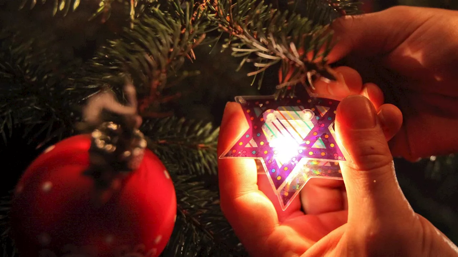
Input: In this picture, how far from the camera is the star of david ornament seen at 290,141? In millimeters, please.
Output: 184
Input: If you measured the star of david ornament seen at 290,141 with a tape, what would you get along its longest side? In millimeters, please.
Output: 60
